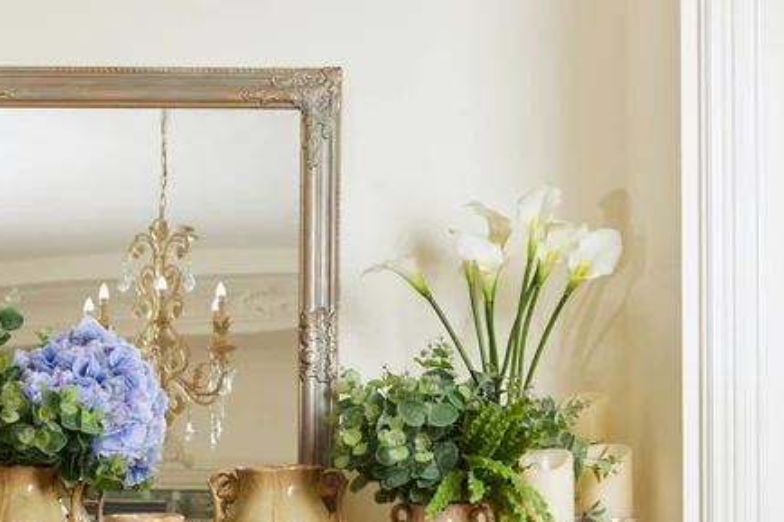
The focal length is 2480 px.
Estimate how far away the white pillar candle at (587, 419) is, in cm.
356.0
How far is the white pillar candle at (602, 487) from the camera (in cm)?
345.4
